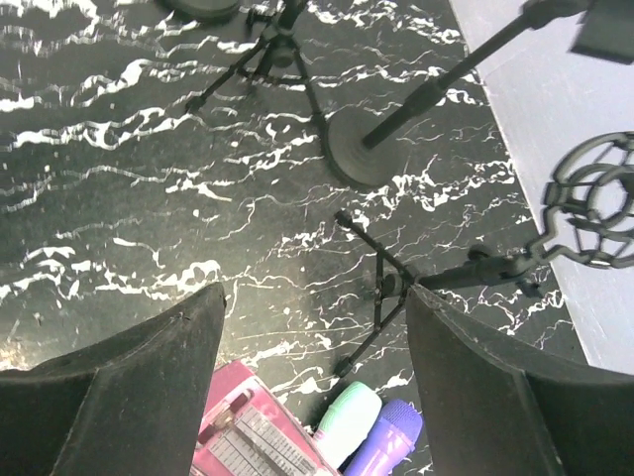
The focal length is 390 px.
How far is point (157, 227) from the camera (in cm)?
37.2
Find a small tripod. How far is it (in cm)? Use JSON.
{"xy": [278, 44], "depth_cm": 36.6}
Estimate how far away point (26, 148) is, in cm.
33.9
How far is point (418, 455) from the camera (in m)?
0.437
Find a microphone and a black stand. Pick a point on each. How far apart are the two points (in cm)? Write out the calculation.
Microphone: pixel (392, 436), depth ≈ 38.1 cm
Black stand: pixel (367, 163), depth ≈ 47.5 cm
Offset in the image plane ≈ 28.9 cm
Depth offset = 47.5 − 38.1 = 9.4 cm
Total distance = √(offset in the image plane² + depth offset²) = √(28.9² + 9.4²) = 30.4 cm
